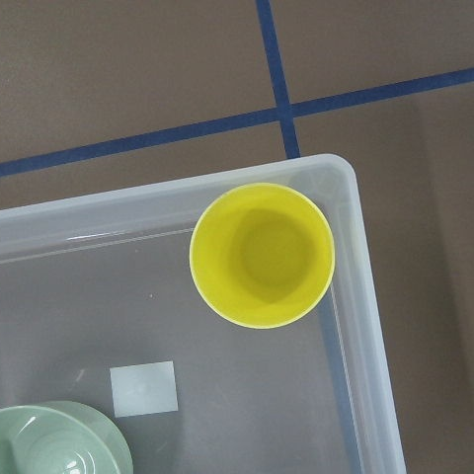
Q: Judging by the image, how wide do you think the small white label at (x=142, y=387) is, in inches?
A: 1.8 inches
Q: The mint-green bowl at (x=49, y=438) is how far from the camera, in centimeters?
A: 31.7 centimeters
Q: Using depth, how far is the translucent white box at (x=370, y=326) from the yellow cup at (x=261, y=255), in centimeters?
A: 8.5 centimeters
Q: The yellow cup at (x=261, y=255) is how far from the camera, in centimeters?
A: 30.4 centimeters
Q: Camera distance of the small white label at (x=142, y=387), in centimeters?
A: 32.0 centimeters
